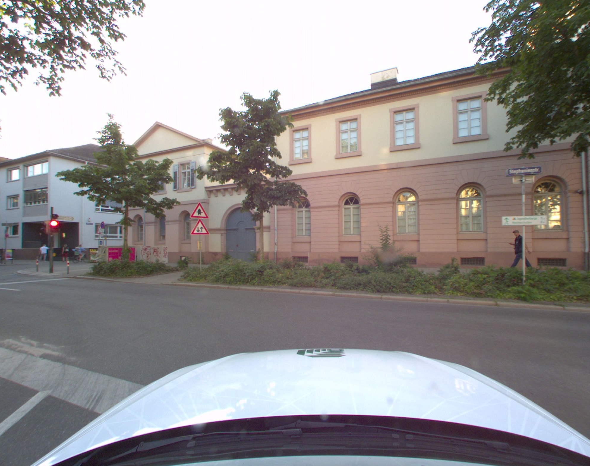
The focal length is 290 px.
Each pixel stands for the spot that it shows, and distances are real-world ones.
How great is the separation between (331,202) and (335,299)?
9.21 m

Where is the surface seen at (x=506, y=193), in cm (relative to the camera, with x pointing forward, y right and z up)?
(1258, 975, 181)

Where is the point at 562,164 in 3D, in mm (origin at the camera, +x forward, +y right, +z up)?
(11690, 11595, 2904)

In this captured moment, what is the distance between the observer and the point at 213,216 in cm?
2134

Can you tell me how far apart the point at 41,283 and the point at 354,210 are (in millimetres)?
15666

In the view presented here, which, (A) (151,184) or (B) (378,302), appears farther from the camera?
(A) (151,184)

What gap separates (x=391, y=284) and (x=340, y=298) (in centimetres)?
169

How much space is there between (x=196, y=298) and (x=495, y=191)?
13537mm

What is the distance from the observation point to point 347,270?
10693 mm

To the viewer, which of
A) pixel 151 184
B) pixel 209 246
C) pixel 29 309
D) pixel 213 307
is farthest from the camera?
pixel 209 246

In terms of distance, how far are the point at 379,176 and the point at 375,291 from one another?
27.3ft

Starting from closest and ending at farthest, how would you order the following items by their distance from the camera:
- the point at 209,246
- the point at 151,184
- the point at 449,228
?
1. the point at 449,228
2. the point at 151,184
3. the point at 209,246

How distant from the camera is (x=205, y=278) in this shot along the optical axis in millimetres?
13002

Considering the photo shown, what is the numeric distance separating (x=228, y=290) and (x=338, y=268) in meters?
4.30

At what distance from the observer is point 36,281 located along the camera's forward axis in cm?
1504

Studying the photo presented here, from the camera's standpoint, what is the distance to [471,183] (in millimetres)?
13529

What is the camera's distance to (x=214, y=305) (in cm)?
770

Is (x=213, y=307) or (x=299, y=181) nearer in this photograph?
(x=213, y=307)

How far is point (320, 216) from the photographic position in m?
17.0

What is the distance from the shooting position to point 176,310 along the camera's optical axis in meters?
7.14

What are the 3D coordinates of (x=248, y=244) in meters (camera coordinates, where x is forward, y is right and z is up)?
(20.11, -3.12, -0.78)

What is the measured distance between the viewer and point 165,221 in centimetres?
2293
